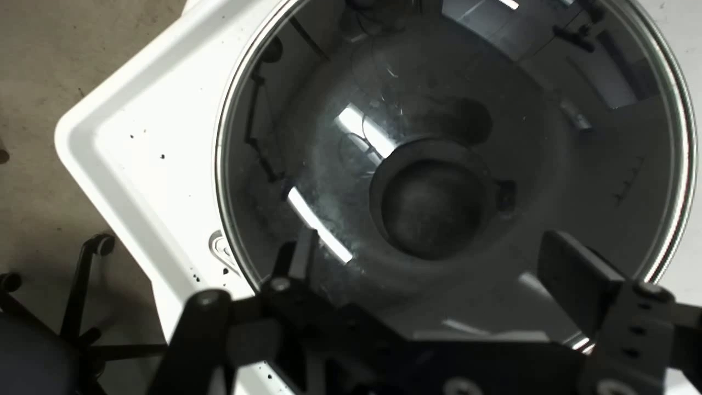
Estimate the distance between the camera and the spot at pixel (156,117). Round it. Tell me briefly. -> Somewhere near 36 centimeters.
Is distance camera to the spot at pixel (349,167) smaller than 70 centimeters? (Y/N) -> Y
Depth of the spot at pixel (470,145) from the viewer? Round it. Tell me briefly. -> Roughly 31 centimeters from the viewpoint.
